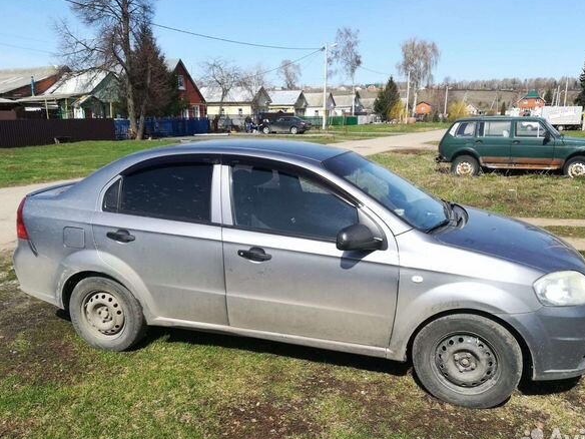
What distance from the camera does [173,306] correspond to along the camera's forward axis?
3.71 m

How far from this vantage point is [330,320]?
3313 millimetres

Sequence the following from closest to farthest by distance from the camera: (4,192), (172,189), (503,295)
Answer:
(503,295) → (172,189) → (4,192)

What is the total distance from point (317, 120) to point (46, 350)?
6541 cm

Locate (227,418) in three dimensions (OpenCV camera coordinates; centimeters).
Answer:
(-41, 125, 309)

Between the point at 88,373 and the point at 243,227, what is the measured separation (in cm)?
160

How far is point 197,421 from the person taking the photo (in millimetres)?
3057

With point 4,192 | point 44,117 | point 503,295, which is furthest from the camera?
point 44,117

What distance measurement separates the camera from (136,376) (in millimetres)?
3585

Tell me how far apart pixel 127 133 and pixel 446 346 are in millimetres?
35855

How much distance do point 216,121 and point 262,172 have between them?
46.3m

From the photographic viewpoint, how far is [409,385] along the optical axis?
135 inches

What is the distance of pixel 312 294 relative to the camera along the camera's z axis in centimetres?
330

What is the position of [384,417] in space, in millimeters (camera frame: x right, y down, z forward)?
(576, 1244, 3061)

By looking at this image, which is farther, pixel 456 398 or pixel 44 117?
pixel 44 117

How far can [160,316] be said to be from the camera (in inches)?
149

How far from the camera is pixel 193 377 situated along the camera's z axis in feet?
11.7

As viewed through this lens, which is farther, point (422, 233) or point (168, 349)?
point (168, 349)

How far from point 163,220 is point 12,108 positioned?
143 feet

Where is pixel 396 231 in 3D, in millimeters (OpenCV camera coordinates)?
(674, 75, 3176)

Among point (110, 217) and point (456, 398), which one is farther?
point (110, 217)

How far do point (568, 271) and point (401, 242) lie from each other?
105 centimetres

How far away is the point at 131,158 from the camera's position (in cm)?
395
